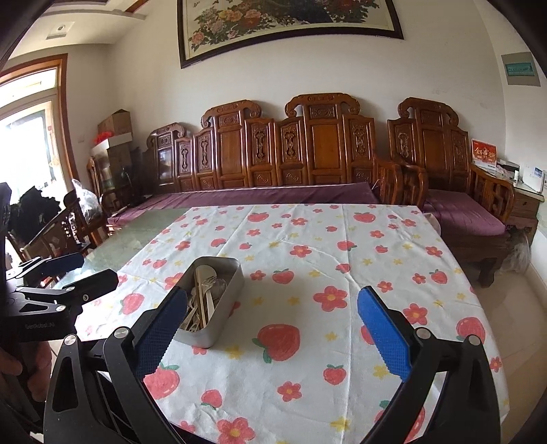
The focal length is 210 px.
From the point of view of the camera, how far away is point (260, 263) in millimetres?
527

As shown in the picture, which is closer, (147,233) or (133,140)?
(147,233)

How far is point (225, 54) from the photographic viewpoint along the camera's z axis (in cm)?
120.1

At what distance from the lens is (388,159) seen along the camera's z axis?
3.456 feet

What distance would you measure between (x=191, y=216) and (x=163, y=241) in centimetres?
21.4

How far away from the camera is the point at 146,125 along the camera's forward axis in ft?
5.438

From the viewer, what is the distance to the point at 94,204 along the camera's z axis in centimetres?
142.9

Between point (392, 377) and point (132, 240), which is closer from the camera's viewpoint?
point (392, 377)

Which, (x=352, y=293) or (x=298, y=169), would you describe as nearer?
(x=352, y=293)

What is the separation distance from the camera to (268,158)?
4.730ft

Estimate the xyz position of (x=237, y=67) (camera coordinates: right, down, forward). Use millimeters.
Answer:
(-266, -1254, 1245)

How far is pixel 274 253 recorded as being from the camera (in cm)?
55.7

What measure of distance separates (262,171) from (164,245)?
0.985m

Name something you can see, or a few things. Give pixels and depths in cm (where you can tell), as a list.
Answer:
- tin (222,307): 36.1 cm
- side cabinet (523,202)

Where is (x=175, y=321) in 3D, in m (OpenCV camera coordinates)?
(-0.051, 0.048, 0.094)

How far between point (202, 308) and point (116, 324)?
0.245m

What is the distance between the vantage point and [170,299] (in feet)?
0.310

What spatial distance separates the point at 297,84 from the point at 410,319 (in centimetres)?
151.2
